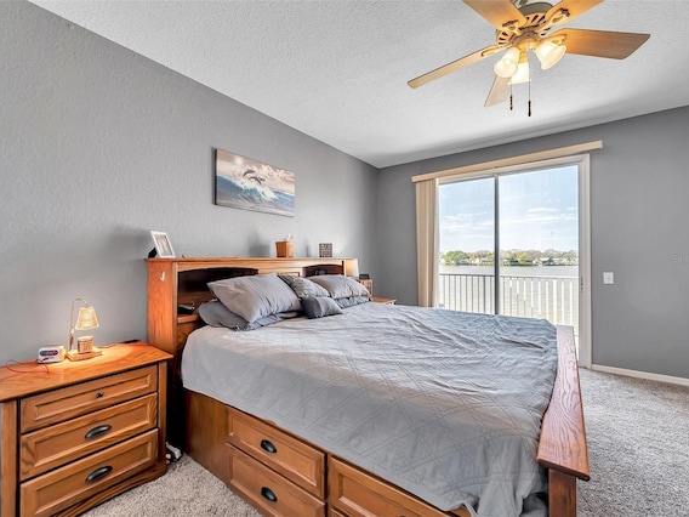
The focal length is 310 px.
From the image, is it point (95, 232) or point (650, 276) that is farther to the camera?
point (650, 276)

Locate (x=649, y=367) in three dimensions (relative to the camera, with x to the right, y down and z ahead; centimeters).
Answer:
(301, 108, 331)

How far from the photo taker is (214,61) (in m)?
2.19

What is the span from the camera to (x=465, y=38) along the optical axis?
2075mm

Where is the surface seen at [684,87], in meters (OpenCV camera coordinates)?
(2.84, -1.43, 2.81)

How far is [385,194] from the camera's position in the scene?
5005 mm

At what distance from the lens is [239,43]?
2.02 m

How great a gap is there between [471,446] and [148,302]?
209 centimetres

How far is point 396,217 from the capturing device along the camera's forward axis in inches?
193

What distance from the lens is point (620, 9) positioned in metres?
1.87

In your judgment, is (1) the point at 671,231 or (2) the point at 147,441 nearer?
(2) the point at 147,441

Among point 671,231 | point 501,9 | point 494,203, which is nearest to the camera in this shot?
point 501,9

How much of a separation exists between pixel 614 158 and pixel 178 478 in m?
4.71

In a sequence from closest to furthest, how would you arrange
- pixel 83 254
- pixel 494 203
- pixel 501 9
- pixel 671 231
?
pixel 501 9 → pixel 83 254 → pixel 671 231 → pixel 494 203

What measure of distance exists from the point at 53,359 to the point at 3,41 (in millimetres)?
1689

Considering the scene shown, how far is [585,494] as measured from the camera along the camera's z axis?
1707 mm

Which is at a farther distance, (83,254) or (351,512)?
(83,254)

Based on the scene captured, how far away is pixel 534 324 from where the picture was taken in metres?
2.23

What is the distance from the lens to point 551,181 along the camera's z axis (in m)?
3.86

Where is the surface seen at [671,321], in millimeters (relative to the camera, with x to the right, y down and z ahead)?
(3130, 600, 3215)

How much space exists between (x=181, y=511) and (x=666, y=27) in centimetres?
386

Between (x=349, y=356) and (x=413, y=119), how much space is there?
2.69 metres

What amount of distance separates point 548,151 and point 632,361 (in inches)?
93.0
